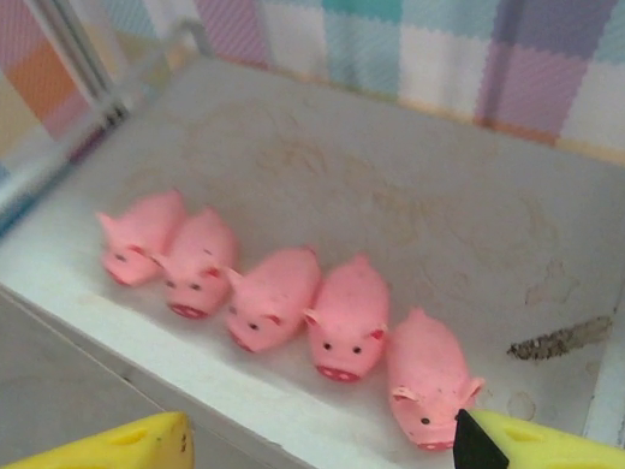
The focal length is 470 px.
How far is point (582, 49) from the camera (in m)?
0.402
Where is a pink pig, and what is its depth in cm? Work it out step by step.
Location: (432, 384)
Endpoints: (396, 417), (459, 346)
Size in the image = √((459 - 396)² + (417 - 346)²) = 95 px
True size ≈ 3.4 cm
Distance = focal length × true size / size in the image = 470 × 3.4 / 95 = 16.8 cm
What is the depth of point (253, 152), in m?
0.270
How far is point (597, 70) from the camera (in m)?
0.409
